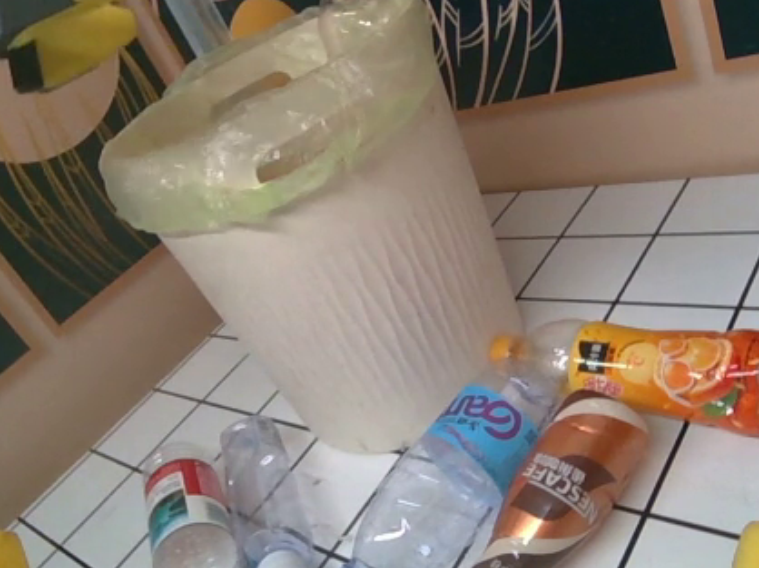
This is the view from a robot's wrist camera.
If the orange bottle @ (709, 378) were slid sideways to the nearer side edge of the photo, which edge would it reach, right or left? right
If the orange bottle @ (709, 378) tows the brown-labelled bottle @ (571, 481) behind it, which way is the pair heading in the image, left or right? right
